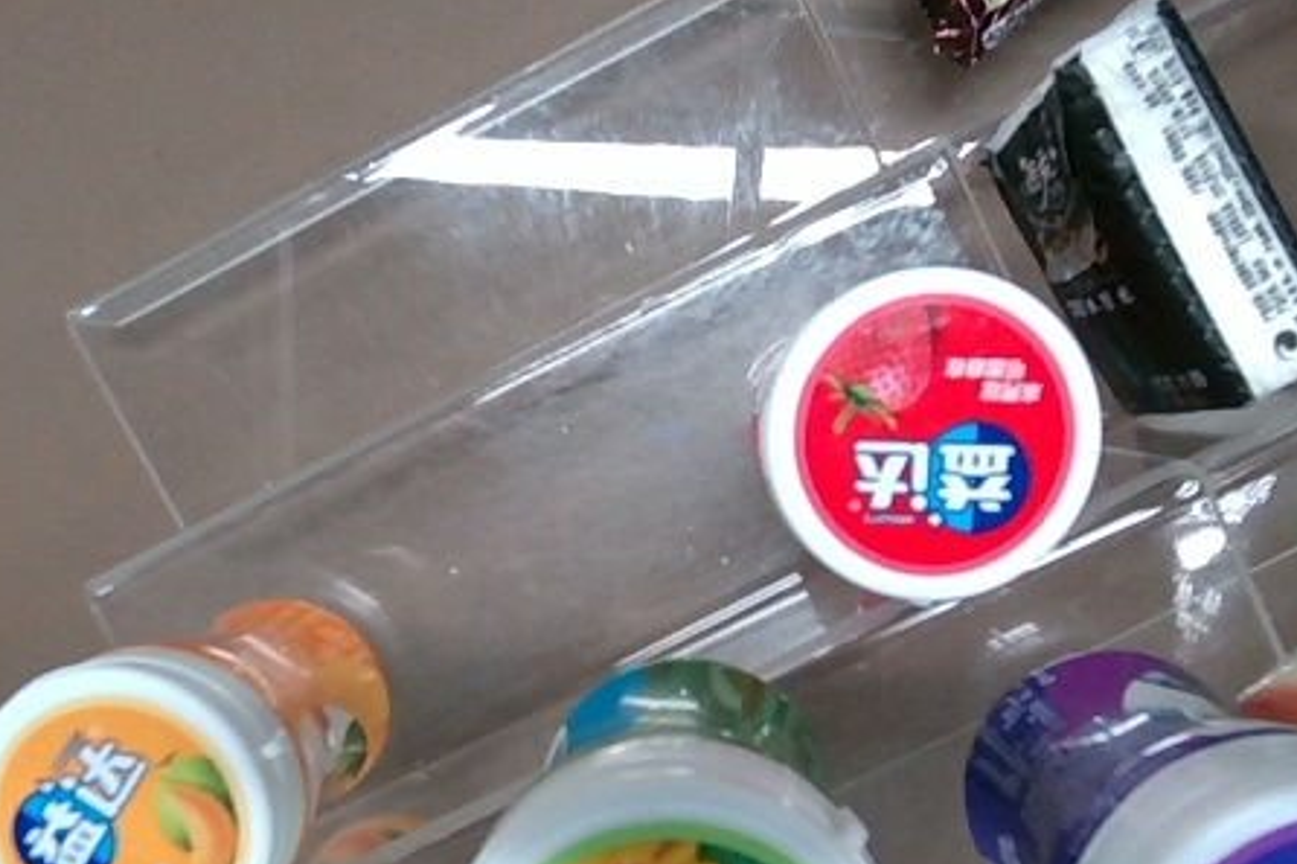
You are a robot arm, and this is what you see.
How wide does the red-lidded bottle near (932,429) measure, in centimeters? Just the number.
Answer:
5.5
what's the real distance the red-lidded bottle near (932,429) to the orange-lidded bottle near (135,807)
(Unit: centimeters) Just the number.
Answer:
14.7
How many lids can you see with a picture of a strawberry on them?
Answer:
One lid shows a strawberry.
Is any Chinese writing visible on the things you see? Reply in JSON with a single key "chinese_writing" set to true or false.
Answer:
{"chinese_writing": true}
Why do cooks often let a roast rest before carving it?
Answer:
Resting helps the meat hold on to its juices when it is cut.
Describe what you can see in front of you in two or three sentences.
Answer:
Several round plastic containers with colourful fruit designs stand in and around clear plastic holders on a brownish surface. One has a red and white lid, and others in orange, green and purple are along the bottom of the view. A dark packet with a white printed strip lies at the upper right.
